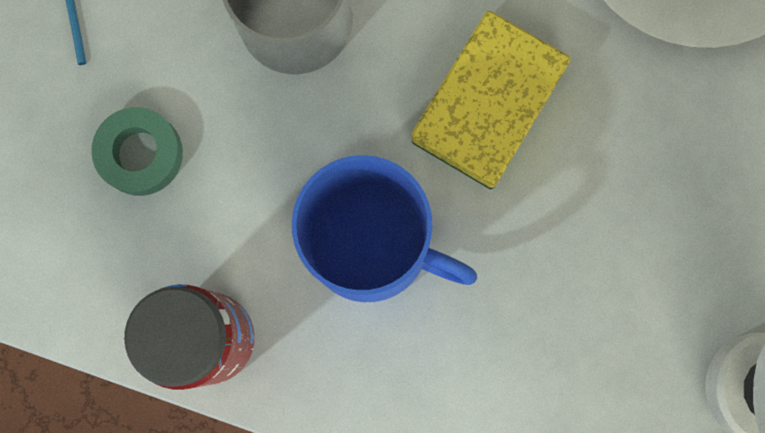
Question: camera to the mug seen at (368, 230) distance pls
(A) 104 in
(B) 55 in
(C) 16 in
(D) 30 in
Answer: D

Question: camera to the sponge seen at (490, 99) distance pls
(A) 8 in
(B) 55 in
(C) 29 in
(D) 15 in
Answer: C

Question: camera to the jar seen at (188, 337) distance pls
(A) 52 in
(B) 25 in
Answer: B

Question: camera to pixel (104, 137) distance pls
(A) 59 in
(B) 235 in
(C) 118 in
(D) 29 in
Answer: D

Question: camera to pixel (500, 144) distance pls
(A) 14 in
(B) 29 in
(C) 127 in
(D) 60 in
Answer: B

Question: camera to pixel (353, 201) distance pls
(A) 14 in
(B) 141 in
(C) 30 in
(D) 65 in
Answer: C

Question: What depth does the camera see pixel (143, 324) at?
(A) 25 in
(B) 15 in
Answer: A

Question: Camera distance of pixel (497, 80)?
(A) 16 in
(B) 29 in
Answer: B

